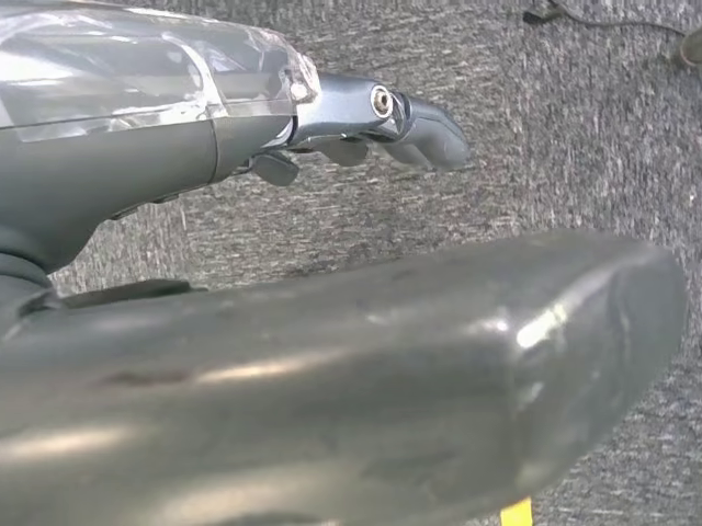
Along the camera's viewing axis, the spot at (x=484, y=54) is 40.8cm out.
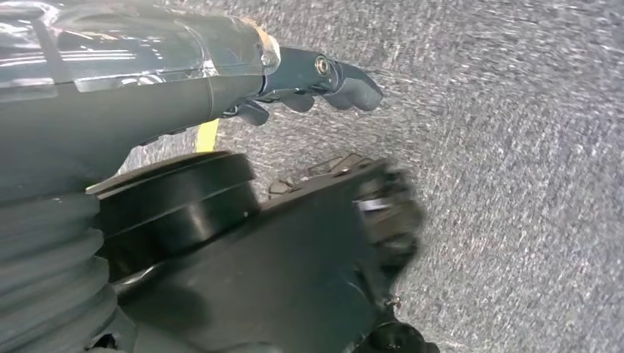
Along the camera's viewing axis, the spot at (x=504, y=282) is 40.3cm out.
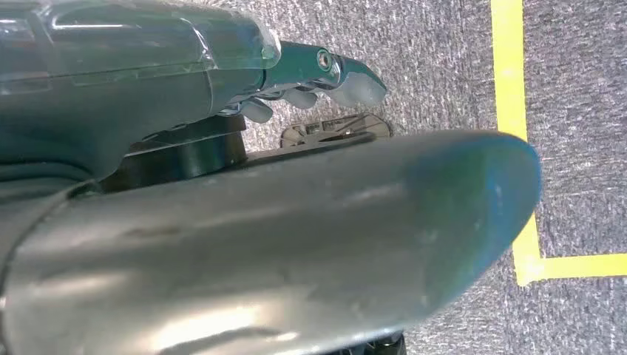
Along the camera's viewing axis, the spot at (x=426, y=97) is 39.9cm out.
